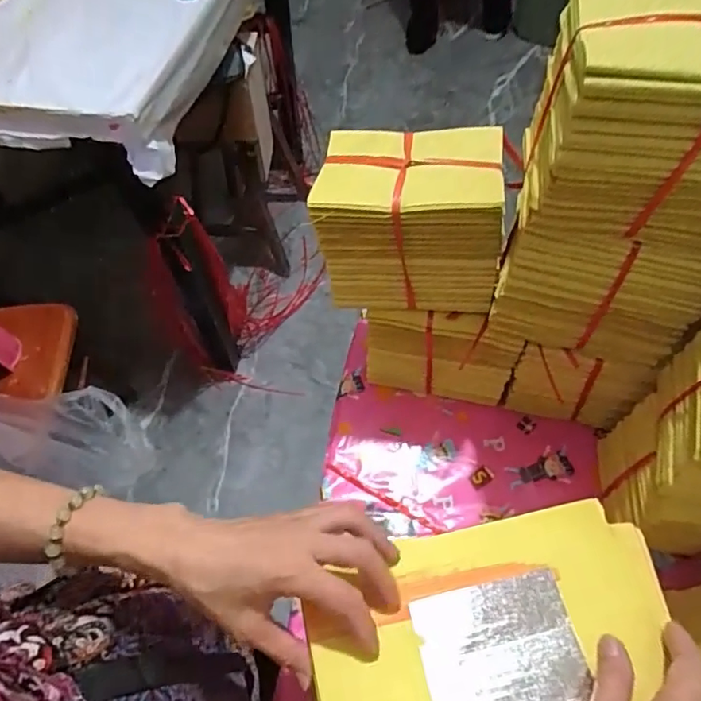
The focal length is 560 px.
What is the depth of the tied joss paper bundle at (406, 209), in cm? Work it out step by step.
Endpoints: (308, 215), (504, 215)
True span ≈ 18.9 cm
Span in pixels = 504 - 308 = 196 px
Depth = focal length × true span / span in pixels = 560 × 18.9 / 196 = 54.0 cm
